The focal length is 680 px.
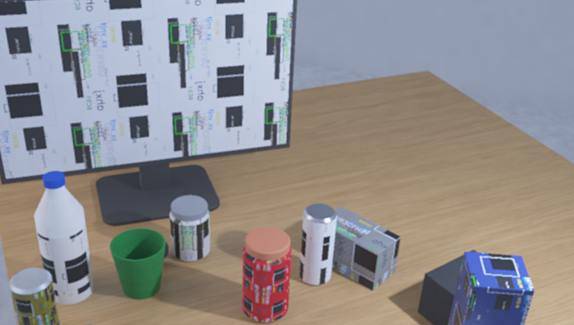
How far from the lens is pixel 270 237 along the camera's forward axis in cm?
100.4

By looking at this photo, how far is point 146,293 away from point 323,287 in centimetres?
28.6

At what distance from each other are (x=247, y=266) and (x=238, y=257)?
0.597 ft

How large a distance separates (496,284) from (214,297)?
0.46 meters

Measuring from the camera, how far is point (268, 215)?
129.2cm

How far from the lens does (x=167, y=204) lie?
129.1 centimetres

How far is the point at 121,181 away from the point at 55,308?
453 mm

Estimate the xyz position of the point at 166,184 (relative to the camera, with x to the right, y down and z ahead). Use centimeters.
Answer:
(-23.7, 4.3, 133.7)

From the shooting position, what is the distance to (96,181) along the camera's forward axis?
1354 mm

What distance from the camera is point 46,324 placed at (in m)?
0.92

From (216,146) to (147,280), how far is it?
35.1 centimetres

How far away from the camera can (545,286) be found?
1.14m

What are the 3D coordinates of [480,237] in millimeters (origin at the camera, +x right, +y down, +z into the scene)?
(362, 141, 1258)

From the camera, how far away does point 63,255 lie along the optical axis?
39.90 inches

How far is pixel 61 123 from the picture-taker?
119.5 centimetres

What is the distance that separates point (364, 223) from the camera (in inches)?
45.06

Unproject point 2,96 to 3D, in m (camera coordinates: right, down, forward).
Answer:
(-0.472, -0.109, 1.139)
